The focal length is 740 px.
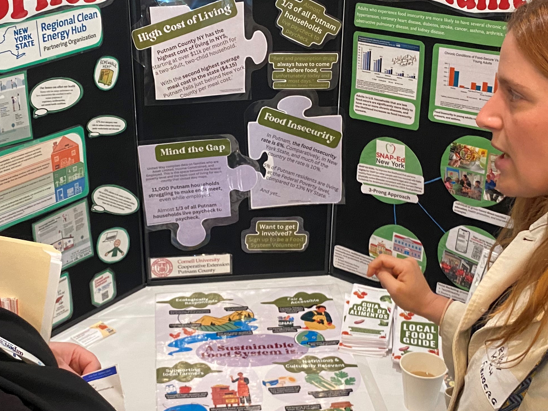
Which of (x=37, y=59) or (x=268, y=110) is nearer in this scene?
(x=37, y=59)

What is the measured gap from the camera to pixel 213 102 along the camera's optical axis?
1.69m

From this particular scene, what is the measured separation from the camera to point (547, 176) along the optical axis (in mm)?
1003

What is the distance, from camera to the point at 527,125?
989 mm

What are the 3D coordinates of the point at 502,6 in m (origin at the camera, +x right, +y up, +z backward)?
(0.45, 0.39, -1.49)

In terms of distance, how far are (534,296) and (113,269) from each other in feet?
3.56

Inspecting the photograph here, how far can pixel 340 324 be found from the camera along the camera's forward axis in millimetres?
1723

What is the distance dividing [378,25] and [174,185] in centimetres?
59

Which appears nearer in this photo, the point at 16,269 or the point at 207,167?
the point at 16,269

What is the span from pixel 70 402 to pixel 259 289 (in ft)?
3.46

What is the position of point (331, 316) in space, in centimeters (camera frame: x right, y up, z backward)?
(13, -26, -175)

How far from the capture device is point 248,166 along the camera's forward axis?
1777 mm

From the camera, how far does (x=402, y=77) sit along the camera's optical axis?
1.64 m

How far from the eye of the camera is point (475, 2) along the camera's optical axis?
1.51m

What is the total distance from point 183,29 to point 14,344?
863 mm

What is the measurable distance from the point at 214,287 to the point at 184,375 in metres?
0.36

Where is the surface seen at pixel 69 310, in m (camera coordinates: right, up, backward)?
(-0.47, -0.24, -1.67)

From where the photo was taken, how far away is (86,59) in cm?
153

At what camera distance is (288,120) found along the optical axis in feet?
5.70

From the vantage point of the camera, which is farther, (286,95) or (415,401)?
(286,95)

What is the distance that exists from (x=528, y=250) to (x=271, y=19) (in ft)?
2.72
